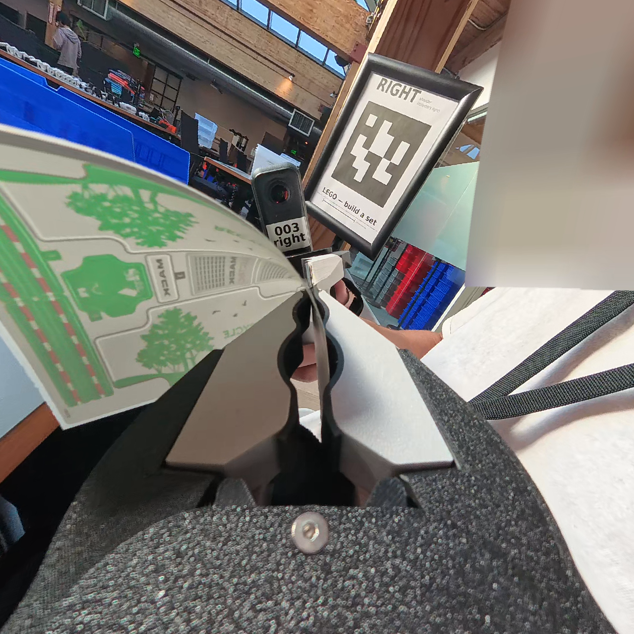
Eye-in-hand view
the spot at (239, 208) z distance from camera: 291.5 cm
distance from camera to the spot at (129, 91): 424.5 cm
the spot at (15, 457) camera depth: 13.3 cm
